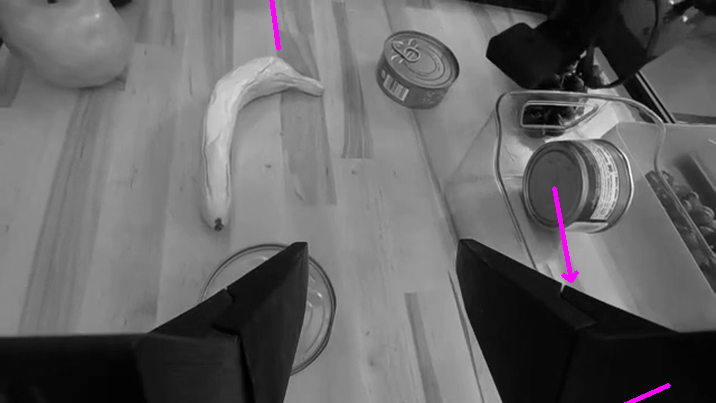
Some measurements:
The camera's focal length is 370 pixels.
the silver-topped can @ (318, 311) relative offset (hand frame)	4 cm left, then 10 cm down, then 10 cm forward
